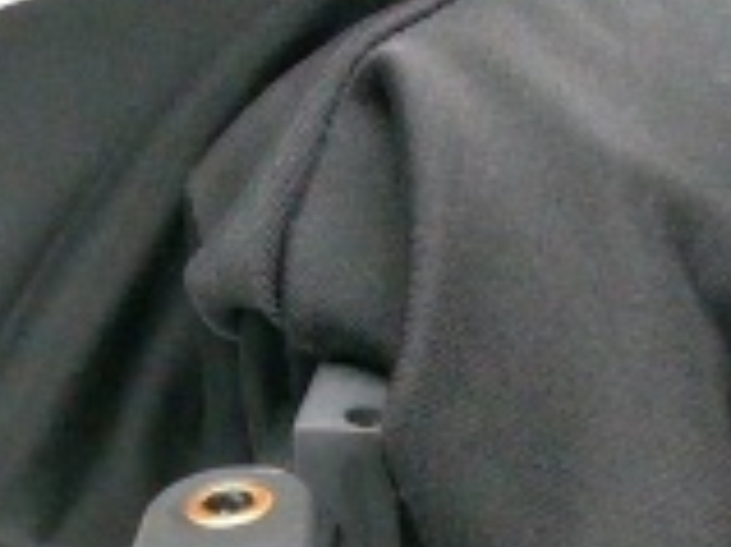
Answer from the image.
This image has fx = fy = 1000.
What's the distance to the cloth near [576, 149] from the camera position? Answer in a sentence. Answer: The camera sees the cloth near [576, 149] at a depth of 9.7 cm.
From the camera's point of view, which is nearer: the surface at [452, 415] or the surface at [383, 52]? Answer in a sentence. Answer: When the surface at [452, 415] and the surface at [383, 52] are compared by distance to the camera, the closer is the surface at [452, 415].
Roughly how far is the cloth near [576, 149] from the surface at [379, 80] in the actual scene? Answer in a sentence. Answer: A straight line from the cloth near [576, 149] to the surface at [379, 80] would be 2.2 cm long.
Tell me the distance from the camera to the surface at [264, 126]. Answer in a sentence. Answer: The range from the camera to the surface at [264, 126] is 12.2 cm.
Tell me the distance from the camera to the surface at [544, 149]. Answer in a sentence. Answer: From the viewpoint of this photo, the surface at [544, 149] is 9.7 cm away.
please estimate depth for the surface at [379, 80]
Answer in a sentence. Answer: Relative to the camera, the surface at [379, 80] sits at a depth of 10.5 cm.
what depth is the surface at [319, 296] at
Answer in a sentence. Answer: Measured from the camera, the surface at [319, 296] is 9.8 cm away.
